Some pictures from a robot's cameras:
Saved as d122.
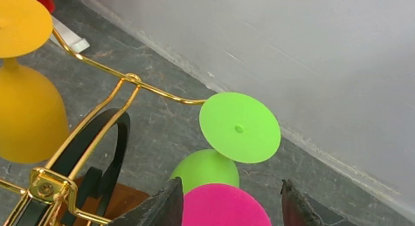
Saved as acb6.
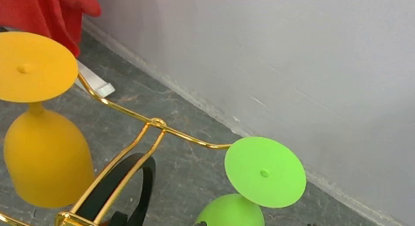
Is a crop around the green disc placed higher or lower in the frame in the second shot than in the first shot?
lower

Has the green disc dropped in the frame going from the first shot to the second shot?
yes

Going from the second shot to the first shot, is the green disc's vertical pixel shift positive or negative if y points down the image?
negative

